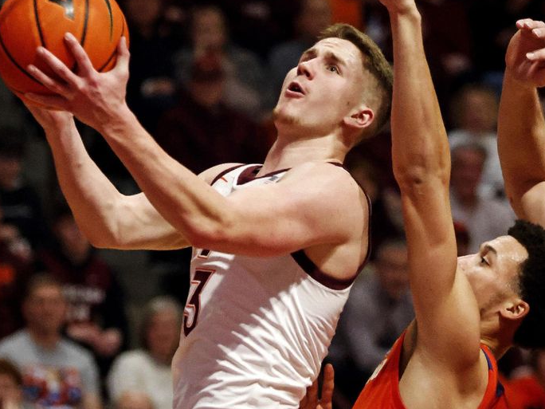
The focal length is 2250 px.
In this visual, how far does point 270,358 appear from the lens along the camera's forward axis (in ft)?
22.5

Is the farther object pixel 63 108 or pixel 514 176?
pixel 514 176

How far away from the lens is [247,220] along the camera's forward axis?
629cm

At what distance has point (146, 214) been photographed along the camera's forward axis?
25.3 ft

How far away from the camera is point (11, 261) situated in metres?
15.1

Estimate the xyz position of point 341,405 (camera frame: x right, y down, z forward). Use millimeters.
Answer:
(447, 1302, 14564)

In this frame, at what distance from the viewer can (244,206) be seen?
6332 millimetres

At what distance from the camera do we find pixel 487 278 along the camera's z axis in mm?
7781

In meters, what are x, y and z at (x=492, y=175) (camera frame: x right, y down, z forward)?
(1.80, -0.23, 18.37)

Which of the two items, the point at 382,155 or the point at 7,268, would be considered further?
the point at 382,155

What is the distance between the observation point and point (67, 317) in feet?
50.3

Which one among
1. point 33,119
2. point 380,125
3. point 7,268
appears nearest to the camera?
point 380,125

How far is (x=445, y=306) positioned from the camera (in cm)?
700

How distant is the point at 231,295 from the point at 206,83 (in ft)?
33.8

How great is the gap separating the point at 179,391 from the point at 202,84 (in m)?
10.2

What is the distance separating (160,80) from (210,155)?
4.06 ft

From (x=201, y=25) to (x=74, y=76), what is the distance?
1242 cm

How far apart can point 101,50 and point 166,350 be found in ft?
26.9

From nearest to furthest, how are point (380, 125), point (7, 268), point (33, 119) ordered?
point (380, 125), point (7, 268), point (33, 119)

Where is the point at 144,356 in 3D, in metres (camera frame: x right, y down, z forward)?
(-0.83, 0.98, 14.52)

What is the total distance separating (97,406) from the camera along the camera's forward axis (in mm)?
14157

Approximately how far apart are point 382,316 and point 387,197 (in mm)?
2475
